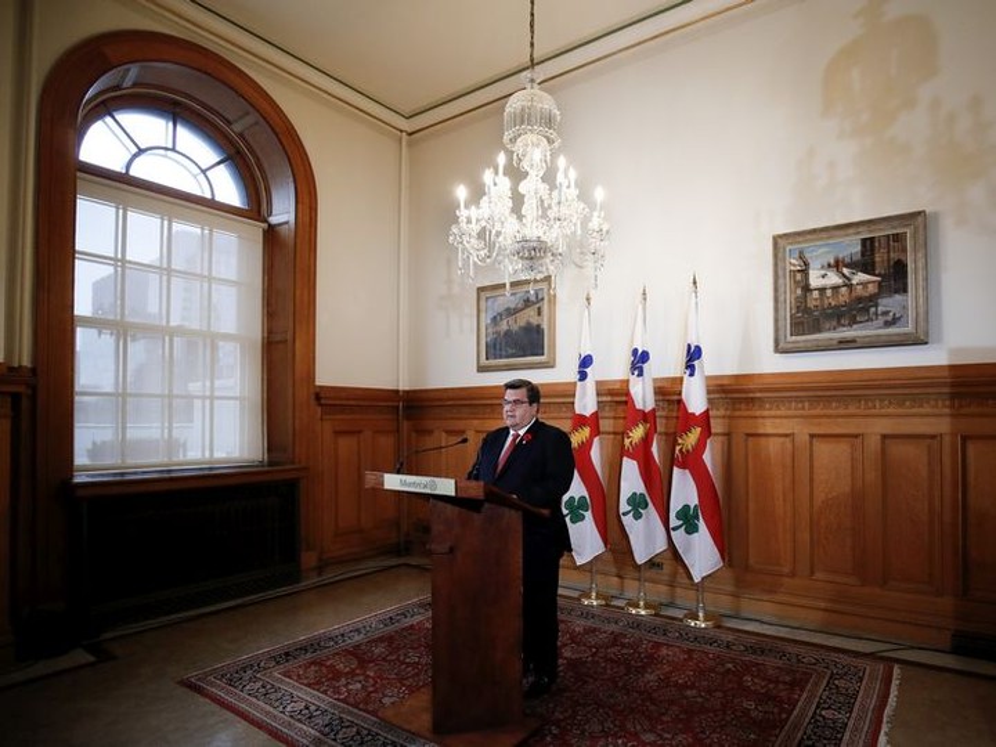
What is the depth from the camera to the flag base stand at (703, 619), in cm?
385.2
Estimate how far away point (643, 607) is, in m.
4.090
